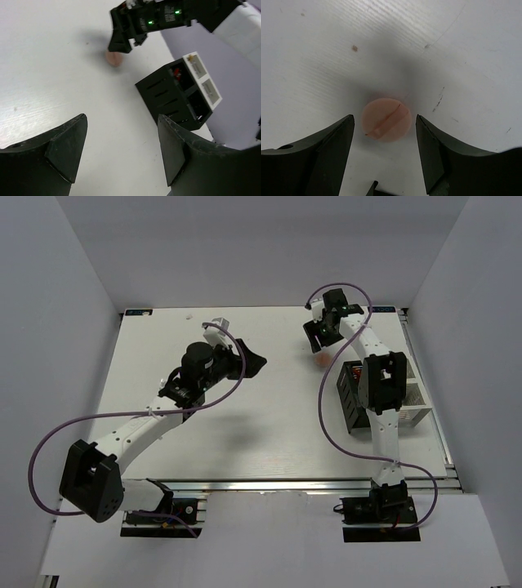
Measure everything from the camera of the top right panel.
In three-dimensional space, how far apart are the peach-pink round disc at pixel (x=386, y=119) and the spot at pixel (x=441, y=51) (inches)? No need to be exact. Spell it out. four inches
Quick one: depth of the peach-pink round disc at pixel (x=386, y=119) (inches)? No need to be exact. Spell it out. seven inches
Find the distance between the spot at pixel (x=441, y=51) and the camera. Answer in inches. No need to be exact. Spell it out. seven inches
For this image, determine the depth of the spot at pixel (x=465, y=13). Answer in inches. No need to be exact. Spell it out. six inches
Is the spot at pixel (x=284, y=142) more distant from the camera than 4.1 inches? yep
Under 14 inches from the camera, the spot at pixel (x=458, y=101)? yep
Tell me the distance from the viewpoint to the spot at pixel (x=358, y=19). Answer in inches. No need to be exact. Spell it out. six inches
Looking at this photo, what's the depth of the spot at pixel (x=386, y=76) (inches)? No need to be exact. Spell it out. seven inches
